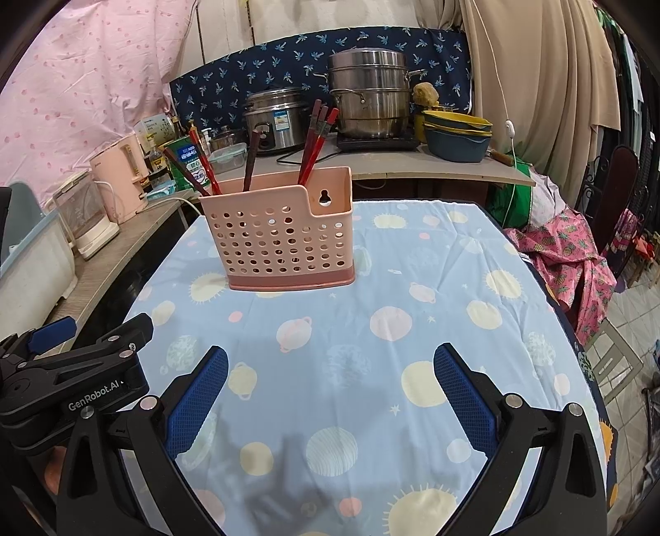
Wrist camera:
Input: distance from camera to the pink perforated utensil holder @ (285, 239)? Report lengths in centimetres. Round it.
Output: 30 centimetres
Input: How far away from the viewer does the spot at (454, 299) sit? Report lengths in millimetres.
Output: 302 millimetres
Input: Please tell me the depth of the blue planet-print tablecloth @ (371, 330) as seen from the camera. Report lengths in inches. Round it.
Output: 11 inches
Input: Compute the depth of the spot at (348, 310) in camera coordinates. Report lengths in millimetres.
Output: 308 millimetres
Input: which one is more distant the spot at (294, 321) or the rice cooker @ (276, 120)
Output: The rice cooker @ (276, 120)
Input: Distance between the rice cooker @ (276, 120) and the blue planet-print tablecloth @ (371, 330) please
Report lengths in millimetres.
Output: 823 millimetres
